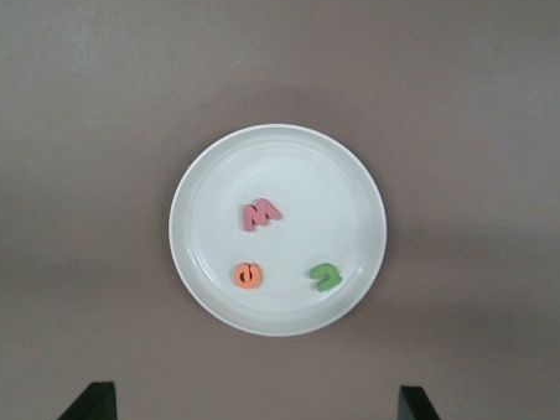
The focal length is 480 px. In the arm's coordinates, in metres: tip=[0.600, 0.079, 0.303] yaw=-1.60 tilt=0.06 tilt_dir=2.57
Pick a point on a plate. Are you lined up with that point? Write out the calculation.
Plate: at (278, 200)
Spot straight below the gripper: (287, 233)
Gap right in the image: about -0.008 m
Gap up in the image: about 0.032 m
Image right, in the arm's axes = (cos(yaw), sin(yaw)) = (cos(-1.60), sin(-1.60)) = (-0.029, -1.000)
Image up, in the arm's axes = (-sin(yaw), cos(yaw)) = (1.000, -0.029)
Move = gap right * image right + gap up * image up = -0.008 * (-0.029, -1.000) + 0.032 * (1.000, -0.029) = (0.032, 0.007) m
New position = tip + move = (0.600, 0.079) + (0.032, 0.007) = (0.632, 0.086) m
Length of the move = sqrt(0.032^2 + 0.007^2) = 0.033 m
Lined up (within 0.02 m)? 0.033 >= 0.02, so no
